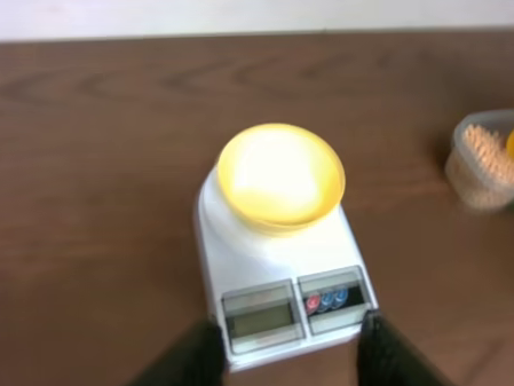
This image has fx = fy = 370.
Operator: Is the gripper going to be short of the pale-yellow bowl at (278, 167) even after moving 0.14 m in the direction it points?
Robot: Yes
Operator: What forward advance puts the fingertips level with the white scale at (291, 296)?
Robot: About 0.207 m
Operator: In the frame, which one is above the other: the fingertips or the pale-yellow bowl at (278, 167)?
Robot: The pale-yellow bowl at (278, 167)
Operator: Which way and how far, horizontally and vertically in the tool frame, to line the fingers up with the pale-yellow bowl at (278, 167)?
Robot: Left 0.015 m, down 0.064 m
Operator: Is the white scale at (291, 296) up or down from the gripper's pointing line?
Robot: Down
